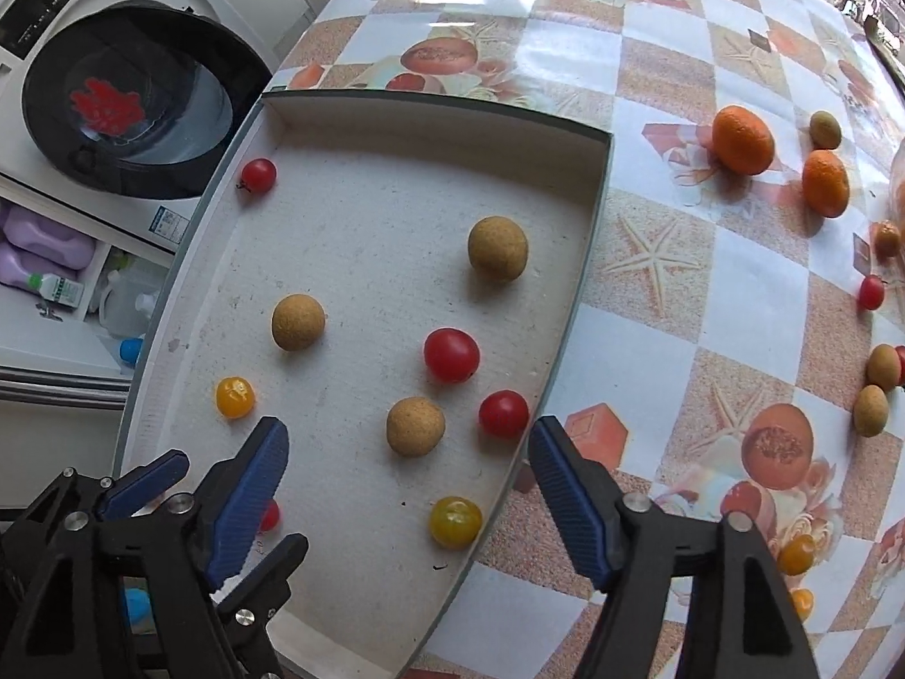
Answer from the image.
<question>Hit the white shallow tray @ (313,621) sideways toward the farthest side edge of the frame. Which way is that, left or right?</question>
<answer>right</answer>
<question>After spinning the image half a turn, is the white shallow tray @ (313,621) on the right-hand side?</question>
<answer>yes</answer>
